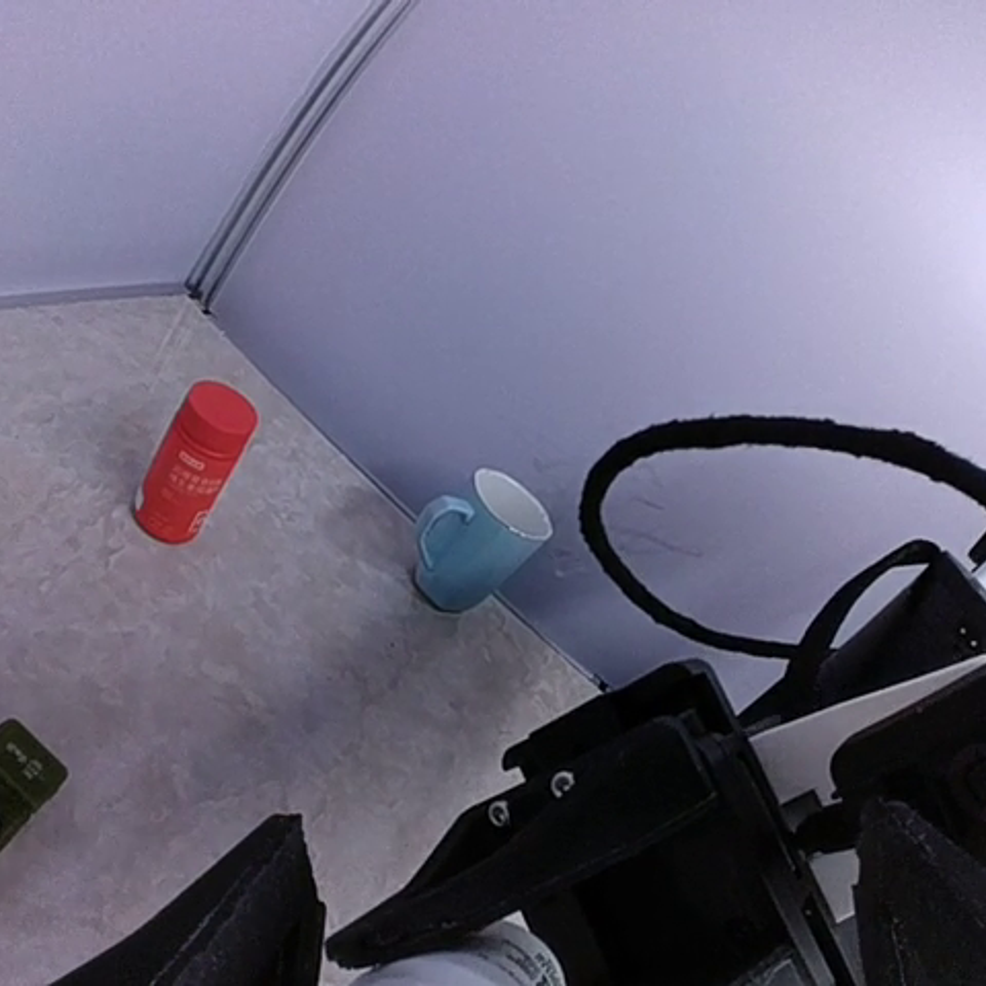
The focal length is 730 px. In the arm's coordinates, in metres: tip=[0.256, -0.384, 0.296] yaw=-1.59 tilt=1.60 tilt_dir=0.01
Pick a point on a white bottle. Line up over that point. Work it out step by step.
White bottle: pixel (500, 956)
Spot straight below the gripper: (484, 925)
Gap right in the picture ≈ 0.003 m
Gap up in the picture ≈ -0.005 m
Picture right, in the arm's axes = (cos(yaw), sin(yaw)) = (cos(-1.59), sin(-1.59)) = (-0.019, -1.000)
Picture up, in the arm's axes = (-sin(yaw), cos(yaw)) = (1.000, -0.019)
Move = gap right · picture right + gap up · picture up = 0.003 · (-0.019, -1.000) + (-0.005) · (1.000, -0.019) = (-0.005, -0.003) m
Target = tip + move = (0.256, -0.384) + (-0.005, -0.003) = (0.251, -0.387) m
Length of the move = √((-0.005)² + (-0.003)²) = 0.006 m
Lined up before moving (within 0.02 m)? 0.006 < 0.02, so yes
